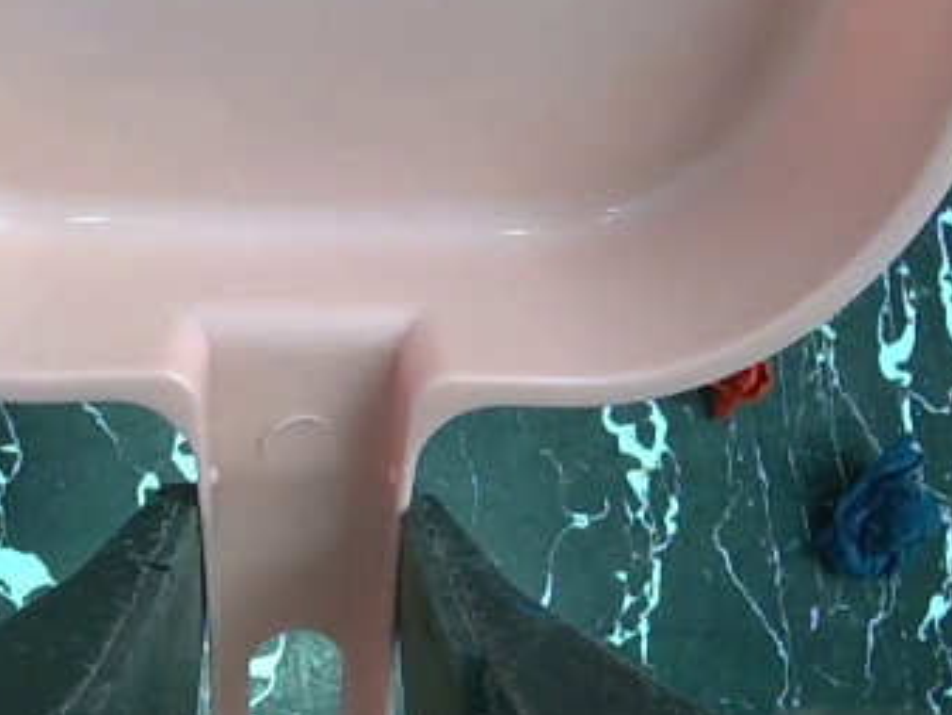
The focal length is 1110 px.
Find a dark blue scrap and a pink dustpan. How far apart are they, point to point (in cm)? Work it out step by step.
Dark blue scrap: at (885, 518), depth ≈ 40.4 cm
Pink dustpan: at (309, 74), depth ≈ 13.2 cm
Offset in the image plane ≈ 22.8 cm
Depth offset = 40.4 − 13.2 = 27.2 cm
Straight-line distance = √(offset in the image plane² + depth offset²) = √(22.8² + 27.2²) = 35.5 cm
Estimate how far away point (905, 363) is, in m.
0.436
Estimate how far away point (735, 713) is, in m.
0.398
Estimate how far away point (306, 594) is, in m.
0.145
